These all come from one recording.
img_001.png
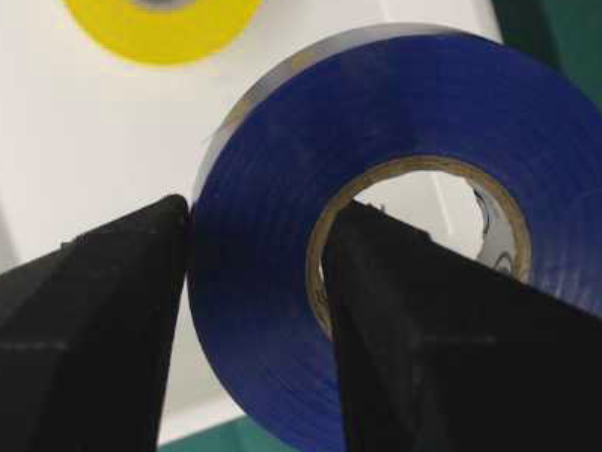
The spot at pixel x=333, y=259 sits 14.3 centimetres from the camera.
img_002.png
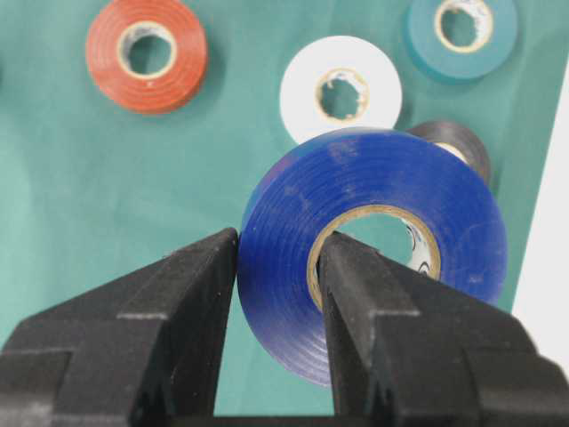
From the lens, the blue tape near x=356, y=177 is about 14.3 centimetres away.
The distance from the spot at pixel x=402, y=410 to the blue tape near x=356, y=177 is 7.8 centimetres.
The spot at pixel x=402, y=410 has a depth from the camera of 7.3 centimetres.
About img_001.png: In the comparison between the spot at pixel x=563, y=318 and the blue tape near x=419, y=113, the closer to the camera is the spot at pixel x=563, y=318.
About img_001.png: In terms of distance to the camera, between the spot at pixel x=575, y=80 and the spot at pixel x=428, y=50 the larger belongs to the spot at pixel x=575, y=80.
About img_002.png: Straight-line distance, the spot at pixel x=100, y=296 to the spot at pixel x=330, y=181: 6.6 centimetres.
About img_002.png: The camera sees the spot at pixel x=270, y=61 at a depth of 36.8 centimetres.
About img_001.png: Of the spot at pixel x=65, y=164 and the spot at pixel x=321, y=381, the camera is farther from the spot at pixel x=65, y=164.
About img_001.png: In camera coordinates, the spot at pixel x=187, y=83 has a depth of 35.6 centimetres.
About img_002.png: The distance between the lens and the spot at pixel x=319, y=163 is 14.1 centimetres.
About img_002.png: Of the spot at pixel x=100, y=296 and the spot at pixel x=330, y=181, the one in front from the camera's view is the spot at pixel x=100, y=296.
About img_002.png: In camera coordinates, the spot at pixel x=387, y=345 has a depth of 8.2 centimetres.
